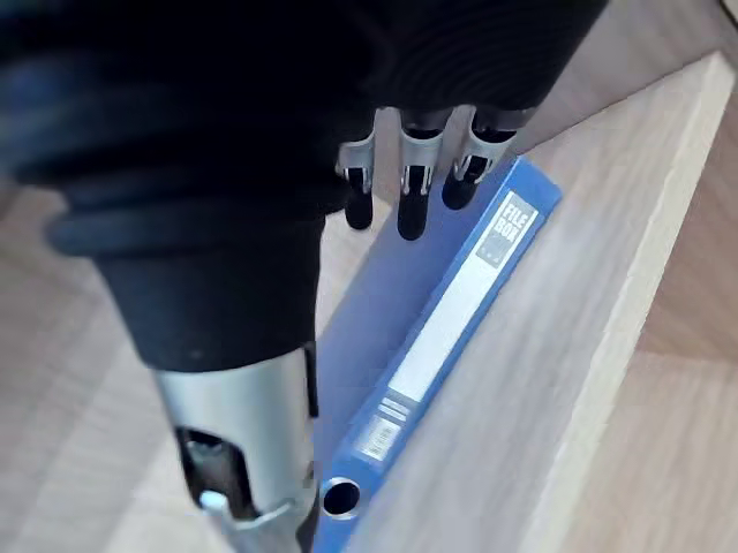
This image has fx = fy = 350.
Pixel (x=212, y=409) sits 66mm from the camera.
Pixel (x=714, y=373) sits 398mm from the camera.
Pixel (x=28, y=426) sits 371mm from the camera.
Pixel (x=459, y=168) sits 160mm from the camera.
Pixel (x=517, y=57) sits 67mm from the camera.
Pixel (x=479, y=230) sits 223mm from the camera.
